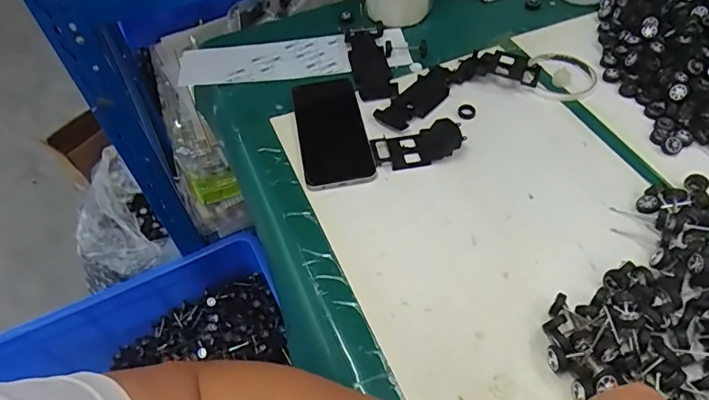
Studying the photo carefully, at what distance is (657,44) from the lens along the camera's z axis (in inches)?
22.24

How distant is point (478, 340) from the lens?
0.40 metres

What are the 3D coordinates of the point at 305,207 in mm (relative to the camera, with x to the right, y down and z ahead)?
(-49, 7, 483)

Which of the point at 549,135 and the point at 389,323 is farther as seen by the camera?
the point at 549,135

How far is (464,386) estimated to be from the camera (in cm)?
37.0

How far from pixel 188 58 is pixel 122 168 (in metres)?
0.61

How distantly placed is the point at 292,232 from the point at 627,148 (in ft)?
1.20

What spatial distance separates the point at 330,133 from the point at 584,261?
0.28 m

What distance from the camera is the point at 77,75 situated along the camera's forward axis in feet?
2.29

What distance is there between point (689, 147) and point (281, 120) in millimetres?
442

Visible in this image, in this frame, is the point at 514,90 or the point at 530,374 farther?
the point at 514,90

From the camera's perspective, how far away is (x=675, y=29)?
1.847ft

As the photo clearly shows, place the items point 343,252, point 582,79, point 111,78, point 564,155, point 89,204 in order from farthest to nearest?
point 89,204
point 111,78
point 582,79
point 564,155
point 343,252

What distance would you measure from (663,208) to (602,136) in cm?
11.2

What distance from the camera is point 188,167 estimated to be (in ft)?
2.82

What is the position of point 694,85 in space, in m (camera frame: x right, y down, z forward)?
(0.366, -0.124, 0.519)

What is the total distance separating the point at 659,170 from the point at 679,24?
20.2 centimetres

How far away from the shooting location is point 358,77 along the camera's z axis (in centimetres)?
60.5

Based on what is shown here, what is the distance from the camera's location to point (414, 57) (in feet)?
2.02

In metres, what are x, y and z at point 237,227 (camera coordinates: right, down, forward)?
(-0.247, 0.057, 1.013)

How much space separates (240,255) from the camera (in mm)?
993

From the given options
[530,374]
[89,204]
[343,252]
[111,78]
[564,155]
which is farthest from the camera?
[89,204]

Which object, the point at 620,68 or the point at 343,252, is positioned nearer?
the point at 343,252
